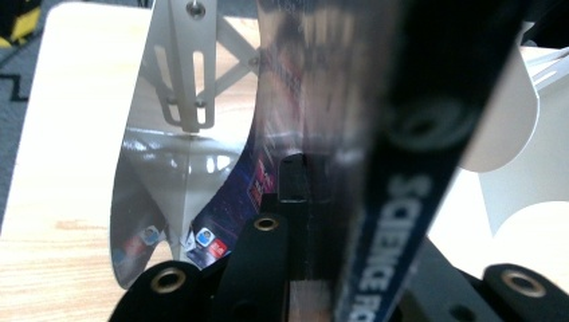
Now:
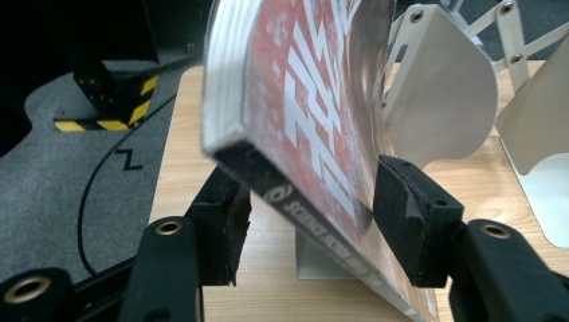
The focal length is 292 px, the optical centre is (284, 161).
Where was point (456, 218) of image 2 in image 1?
on the gripper
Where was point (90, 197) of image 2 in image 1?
out of view
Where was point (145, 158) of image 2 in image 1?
hidden
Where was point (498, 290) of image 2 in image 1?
on the gripper
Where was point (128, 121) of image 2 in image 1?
[9, 35]
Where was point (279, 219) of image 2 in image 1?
[172, 216]
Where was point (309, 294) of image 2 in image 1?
hidden
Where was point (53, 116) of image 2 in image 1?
out of view
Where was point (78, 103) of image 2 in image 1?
out of view
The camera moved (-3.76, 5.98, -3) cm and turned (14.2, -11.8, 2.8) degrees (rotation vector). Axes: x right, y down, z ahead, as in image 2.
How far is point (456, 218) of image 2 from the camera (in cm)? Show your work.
Match in image 1: it moves with the camera, so can't triangulate
Depth ≈ 7.0 cm
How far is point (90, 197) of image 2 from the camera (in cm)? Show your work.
Match in image 1: out of view, so can't triangulate
Depth ≈ 98.5 cm
